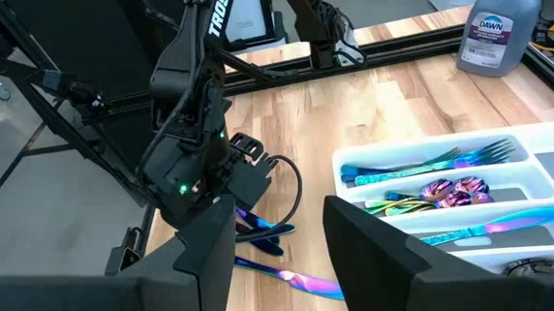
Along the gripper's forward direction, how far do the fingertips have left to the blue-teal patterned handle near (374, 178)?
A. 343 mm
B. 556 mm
A. 343 mm

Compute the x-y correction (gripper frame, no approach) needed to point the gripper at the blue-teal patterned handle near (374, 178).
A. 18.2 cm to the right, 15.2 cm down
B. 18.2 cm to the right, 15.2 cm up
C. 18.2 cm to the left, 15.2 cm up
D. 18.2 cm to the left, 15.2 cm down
A. 18.2 cm to the right, 15.2 cm down

